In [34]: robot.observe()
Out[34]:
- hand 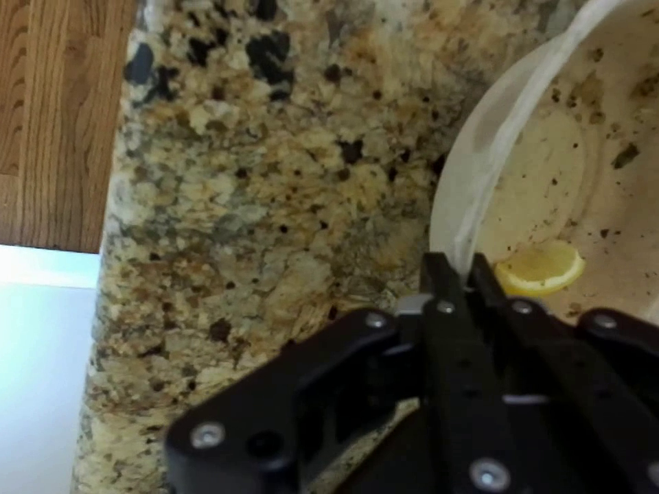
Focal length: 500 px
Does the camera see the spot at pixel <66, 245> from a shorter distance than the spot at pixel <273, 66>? no
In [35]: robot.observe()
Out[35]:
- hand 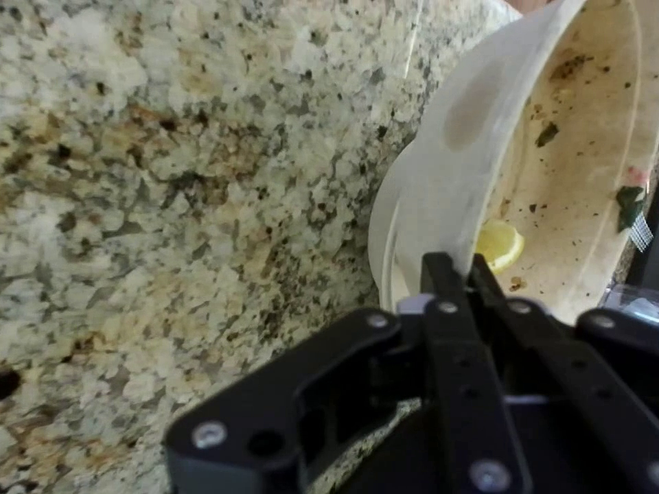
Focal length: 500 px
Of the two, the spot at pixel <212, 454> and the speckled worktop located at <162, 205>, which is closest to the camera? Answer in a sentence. The spot at pixel <212, 454> is in front.
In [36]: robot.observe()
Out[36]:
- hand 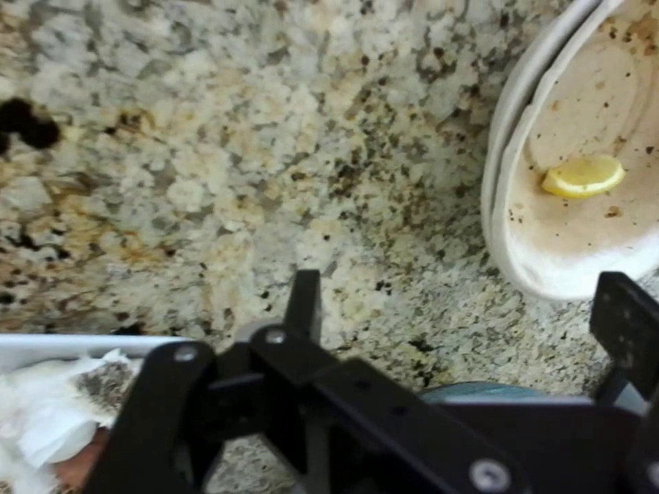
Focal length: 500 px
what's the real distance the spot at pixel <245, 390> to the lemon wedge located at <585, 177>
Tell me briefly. About 28.1 centimetres, straight-line.
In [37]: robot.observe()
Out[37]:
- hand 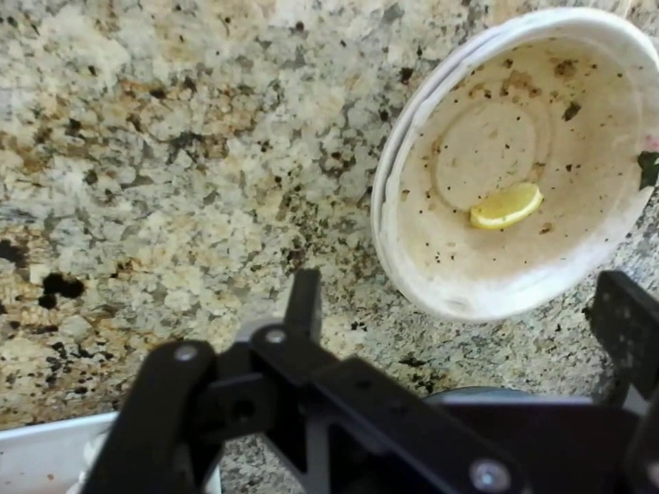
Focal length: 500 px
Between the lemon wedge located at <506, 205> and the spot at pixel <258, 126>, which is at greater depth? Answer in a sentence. It would be the lemon wedge located at <506, 205>.
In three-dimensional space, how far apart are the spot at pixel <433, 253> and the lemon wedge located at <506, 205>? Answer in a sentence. It's about 6.6 centimetres.
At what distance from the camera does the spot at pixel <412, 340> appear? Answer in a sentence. The depth is 44.1 centimetres.
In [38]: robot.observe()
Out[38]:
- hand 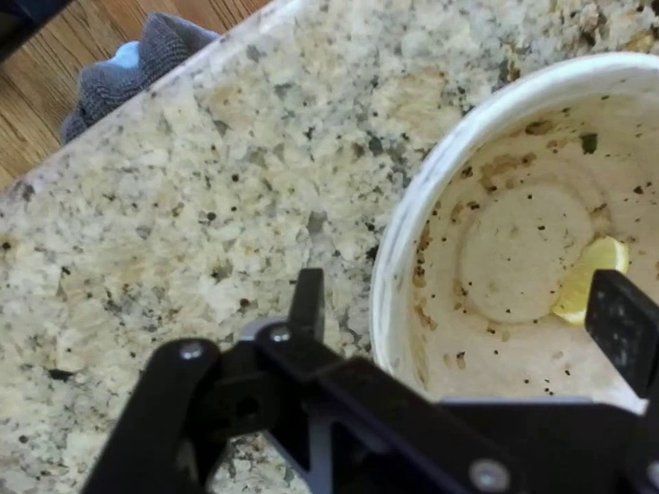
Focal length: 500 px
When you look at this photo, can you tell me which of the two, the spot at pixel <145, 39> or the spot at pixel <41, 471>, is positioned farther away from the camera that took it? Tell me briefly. The spot at pixel <145, 39>, by depth.
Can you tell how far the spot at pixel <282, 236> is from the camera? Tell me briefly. 26.5 centimetres, roughly.
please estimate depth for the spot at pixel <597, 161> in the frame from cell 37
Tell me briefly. Estimated at 35.4 centimetres.
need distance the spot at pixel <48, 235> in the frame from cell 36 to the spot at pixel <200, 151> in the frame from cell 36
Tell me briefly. Roughly 8.0 centimetres in a straight line.
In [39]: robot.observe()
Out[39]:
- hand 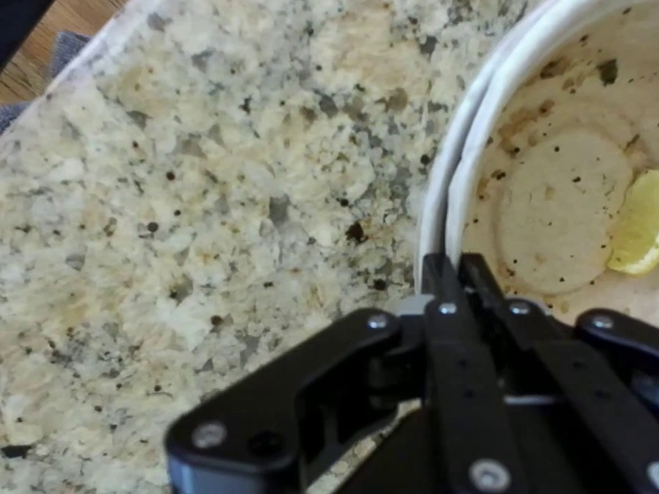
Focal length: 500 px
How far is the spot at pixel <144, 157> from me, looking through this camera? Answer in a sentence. The camera is 20.9 centimetres from the spot at pixel <144, 157>.
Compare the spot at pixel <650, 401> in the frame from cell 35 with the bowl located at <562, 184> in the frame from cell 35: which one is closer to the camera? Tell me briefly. the spot at pixel <650, 401> in the frame from cell 35
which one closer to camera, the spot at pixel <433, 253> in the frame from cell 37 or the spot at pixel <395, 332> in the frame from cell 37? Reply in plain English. Going with the spot at pixel <433, 253> in the frame from cell 37.
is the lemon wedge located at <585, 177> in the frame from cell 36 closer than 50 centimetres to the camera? yes
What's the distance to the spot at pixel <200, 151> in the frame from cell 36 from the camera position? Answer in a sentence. It's about 24.6 centimetres away.
